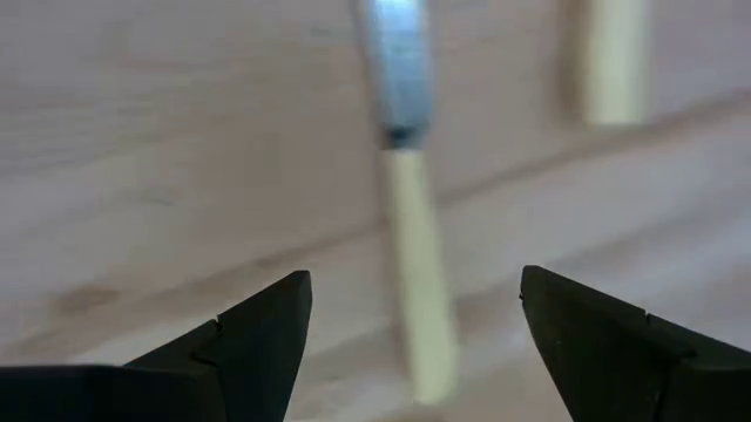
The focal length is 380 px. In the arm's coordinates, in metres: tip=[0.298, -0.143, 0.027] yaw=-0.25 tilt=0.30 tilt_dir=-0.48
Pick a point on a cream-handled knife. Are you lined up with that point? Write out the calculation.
Cream-handled knife: pixel (413, 276)
Going straight down, the gripper lands at: (385, 240)
Offset right in the picture ≈ 0.010 m
Offset up in the picture ≈ -0.016 m
Picture right, in the arm's axes = (cos(yaw), sin(yaw)) = (cos(-0.25), sin(-0.25)) = (0.969, -0.247)
Picture up, in the arm's axes = (-sin(yaw), cos(yaw)) = (0.247, 0.969)
Move = offset right × picture right + offset up × picture up = 0.010 × (0.969, -0.247) + (-0.016) × (0.247, 0.969) = (0.006, -0.018) m
New position = tip + move = (0.298, -0.143) + (0.006, -0.018) = (0.304, -0.161) m
Length of the move = √(0.006² + (-0.018)²) = 0.019 m
Lined up (within 0.02 m)? 0.019 < 0.02, so yes
